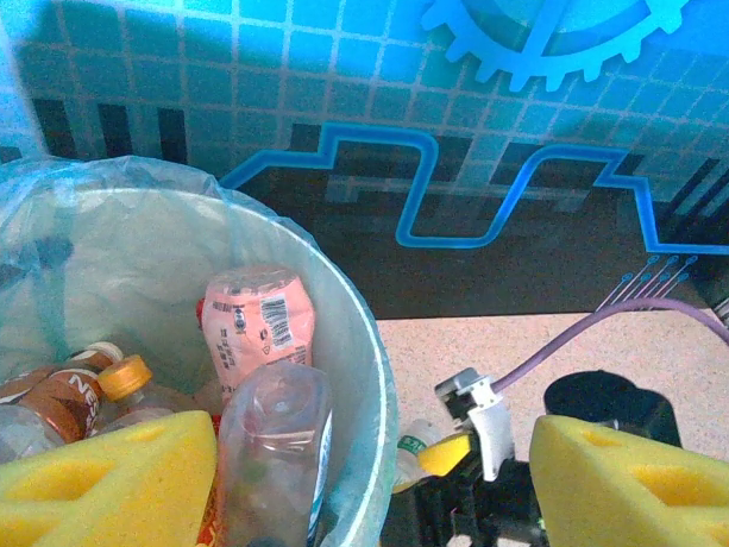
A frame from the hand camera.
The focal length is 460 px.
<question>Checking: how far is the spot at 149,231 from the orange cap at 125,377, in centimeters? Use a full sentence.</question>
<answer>distance from the spot at 149,231 to the orange cap at 125,377 is roughly 10 cm</answer>
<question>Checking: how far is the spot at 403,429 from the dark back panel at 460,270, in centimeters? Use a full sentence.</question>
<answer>distance from the spot at 403,429 to the dark back panel at 460,270 is roughly 21 cm</answer>
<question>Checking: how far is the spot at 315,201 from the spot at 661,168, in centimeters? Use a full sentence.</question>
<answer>distance from the spot at 315,201 to the spot at 661,168 is roughly 40 cm</answer>
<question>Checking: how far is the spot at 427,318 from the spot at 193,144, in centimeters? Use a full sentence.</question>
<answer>distance from the spot at 427,318 to the spot at 193,144 is roughly 40 cm</answer>
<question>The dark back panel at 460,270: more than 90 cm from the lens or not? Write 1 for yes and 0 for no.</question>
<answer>0</answer>
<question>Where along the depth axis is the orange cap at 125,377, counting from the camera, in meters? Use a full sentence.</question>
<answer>From where the picture was taken, the orange cap at 125,377 is about 0.30 m away.</answer>
